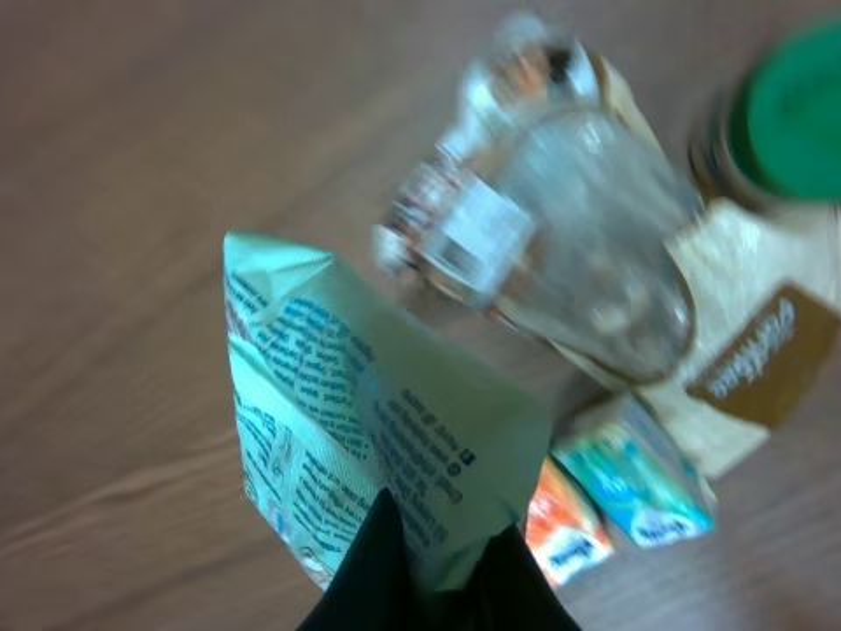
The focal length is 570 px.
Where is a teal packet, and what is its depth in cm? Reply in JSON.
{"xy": [635, 474], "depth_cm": 27.5}
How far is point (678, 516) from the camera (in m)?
0.27
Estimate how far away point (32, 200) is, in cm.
33.7
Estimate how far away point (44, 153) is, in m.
0.33
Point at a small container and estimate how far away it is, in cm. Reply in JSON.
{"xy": [822, 132], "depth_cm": 20.5}
